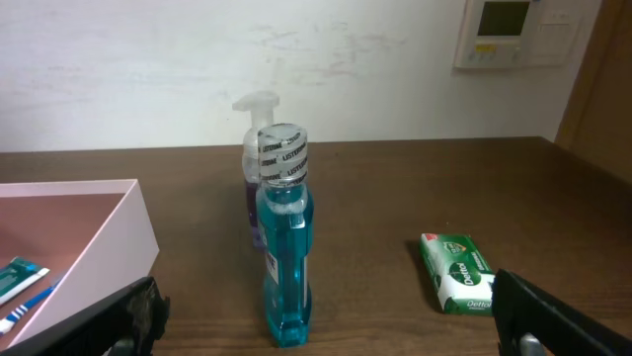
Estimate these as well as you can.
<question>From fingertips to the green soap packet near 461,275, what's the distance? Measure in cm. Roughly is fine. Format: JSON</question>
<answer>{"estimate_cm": 24}</answer>
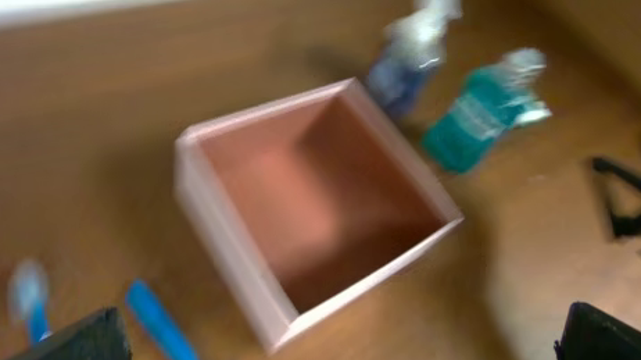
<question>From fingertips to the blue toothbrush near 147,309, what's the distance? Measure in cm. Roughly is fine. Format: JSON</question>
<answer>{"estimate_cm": 34}</answer>
